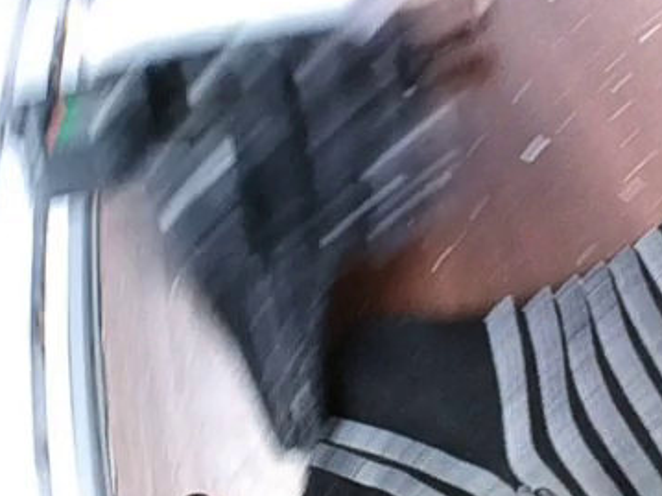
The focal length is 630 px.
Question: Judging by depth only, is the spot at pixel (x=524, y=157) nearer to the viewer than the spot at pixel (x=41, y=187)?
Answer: No.

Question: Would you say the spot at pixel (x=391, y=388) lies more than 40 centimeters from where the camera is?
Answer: No.

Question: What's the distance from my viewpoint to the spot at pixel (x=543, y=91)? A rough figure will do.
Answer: Around 20 centimeters.

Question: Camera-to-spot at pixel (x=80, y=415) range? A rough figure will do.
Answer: Around 20 centimeters.

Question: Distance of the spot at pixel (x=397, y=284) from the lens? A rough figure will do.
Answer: Around 19 centimeters.

